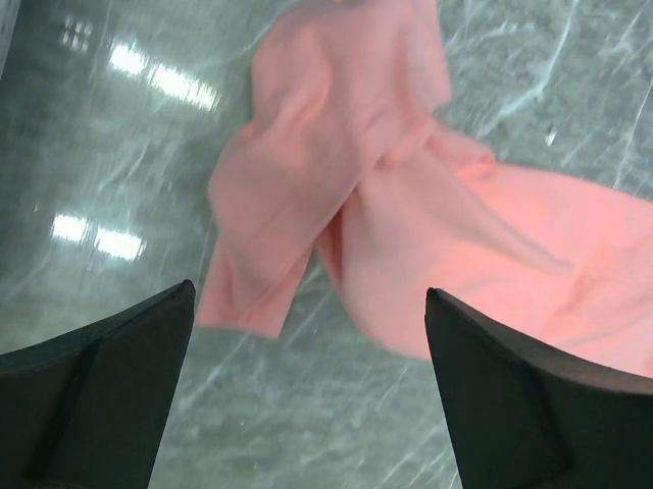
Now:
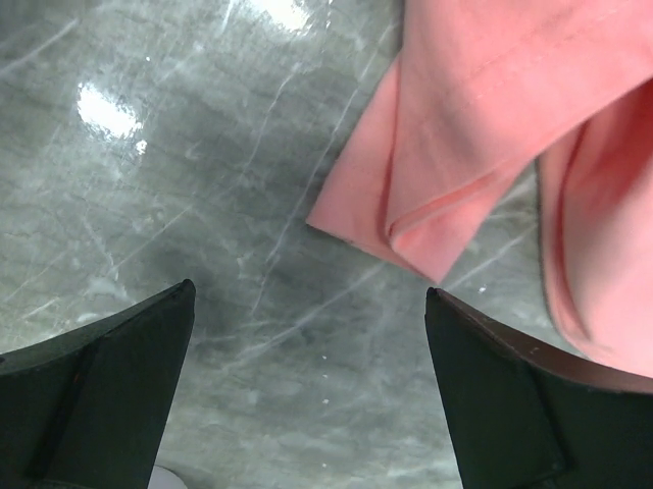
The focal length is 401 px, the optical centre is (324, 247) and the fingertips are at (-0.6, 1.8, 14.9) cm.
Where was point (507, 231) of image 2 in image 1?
[316, 296]
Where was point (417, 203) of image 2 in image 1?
[246, 302]
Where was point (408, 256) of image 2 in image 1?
[252, 328]
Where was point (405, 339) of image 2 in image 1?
[278, 372]
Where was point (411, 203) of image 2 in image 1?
[244, 302]
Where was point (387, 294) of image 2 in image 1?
[258, 349]
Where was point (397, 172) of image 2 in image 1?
[234, 288]
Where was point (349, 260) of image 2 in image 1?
[228, 335]
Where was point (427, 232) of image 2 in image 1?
[258, 313]
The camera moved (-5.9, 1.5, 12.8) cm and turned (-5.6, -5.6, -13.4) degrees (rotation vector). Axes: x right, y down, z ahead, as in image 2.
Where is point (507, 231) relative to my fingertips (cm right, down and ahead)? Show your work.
Same point in image 1: (316, 296)
Lens distortion: small
Corrected for the turn = (316, 296) rotated by (5.6, 5.6, 13.4) degrees = (348, 258)
Parallax in x = 348 - 507 = -159 px
Pixels from centre = 348 - 324 = 24 px
Depth = (focal length * move right - pixels from centre * move ahead) / parallax = (401 * (-5.9) - 24 * 12.8) / (-159) = (-2365.9 - 307.2) / (-159) = -2673.1 / (-159) = 16.8 cm
Right of the camera = (x - centre x) * depth / focal length = (507 - 324) * 16.8 / 401 = 7.7 cm
Down from the camera = (y - centre y) * depth / focal length = (231 - 247) * 16.8 / 401 = -0.7 cm
From the fingertips = (right, down, depth) - fingertips = (7.7, -0.7, 16.8) - (-0.6, 1.8, 14.9) = (8.3, -2.5, 1.9) cm
Would the fingertips close on that exact spot? no
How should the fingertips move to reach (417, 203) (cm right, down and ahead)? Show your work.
Same point in image 1: (246, 302)
Lens distortion: small
Corrected for the turn = (246, 302) rotated by (5.6, 5.6, 13.4) degrees = (280, 248)
Parallax in x = 280 - 417 = -137 px
Pixels from centre = 280 - 324 = -44 px
Depth = (focal length * move right - pixels from centre * move ahead) / parallax = (401 * (-5.9) - (-44) * 12.8) / (-137) = (-2365.9 - (-563.2)) / (-137) = -1802.7 / (-137) = 13.2 cm
Right of the camera = (x - centre x) * depth / focal length = (417 - 324) * 13.2 / 401 = 3.1 cm
Down from the camera = (y - centre y) * depth / focal length = (203 - 247) * 13.2 / 401 = -1.4 cm
From the fingertips = (right, down, depth) - fingertips = (3.1, -1.4, 13.2) - (-0.6, 1.8, 14.9) = (3.7, -3.2, -1.7) cm
Would the fingertips close on that exact spot? no
